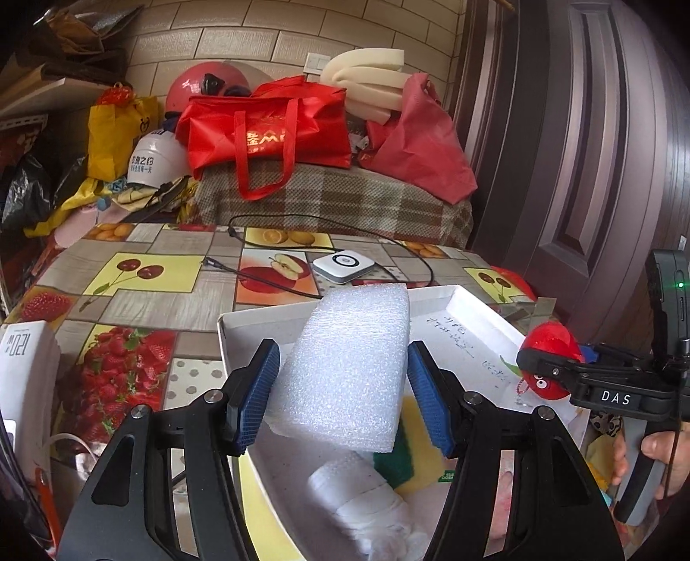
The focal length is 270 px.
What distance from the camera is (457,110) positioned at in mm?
693

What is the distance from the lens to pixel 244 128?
45.3cm

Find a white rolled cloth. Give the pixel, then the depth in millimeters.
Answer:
(362, 505), 95 millimeters

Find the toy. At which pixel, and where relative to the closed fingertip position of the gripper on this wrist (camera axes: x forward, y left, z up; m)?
(548,354), offset (0.011, -0.147, -0.016)

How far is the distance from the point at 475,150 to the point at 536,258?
1.256 ft

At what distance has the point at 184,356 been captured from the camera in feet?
0.629

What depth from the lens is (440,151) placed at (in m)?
0.560

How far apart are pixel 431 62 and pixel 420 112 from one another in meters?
0.505

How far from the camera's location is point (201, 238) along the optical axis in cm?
38.8

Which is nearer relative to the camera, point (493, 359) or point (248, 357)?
point (248, 357)

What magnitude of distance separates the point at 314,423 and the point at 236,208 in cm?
54.9

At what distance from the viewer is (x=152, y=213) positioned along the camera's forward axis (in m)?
0.479

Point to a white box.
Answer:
(24, 371)

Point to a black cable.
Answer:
(280, 283)

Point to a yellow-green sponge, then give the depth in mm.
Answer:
(410, 466), 113 mm

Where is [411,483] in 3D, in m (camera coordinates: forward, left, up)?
(0.112, -0.038, -0.110)

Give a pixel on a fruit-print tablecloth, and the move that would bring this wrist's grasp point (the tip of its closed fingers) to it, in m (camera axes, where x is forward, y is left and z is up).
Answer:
(130, 276), offset (0.130, 0.269, 0.042)

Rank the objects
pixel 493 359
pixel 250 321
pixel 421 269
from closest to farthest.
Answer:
pixel 250 321 → pixel 493 359 → pixel 421 269

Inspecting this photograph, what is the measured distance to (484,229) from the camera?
0.701 m

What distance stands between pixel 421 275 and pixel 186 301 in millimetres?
360

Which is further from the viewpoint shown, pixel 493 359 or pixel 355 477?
pixel 493 359

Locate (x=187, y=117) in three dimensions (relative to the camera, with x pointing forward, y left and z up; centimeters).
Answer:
(42.1, 33.3, 35.8)

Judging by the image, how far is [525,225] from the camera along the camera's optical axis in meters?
0.696
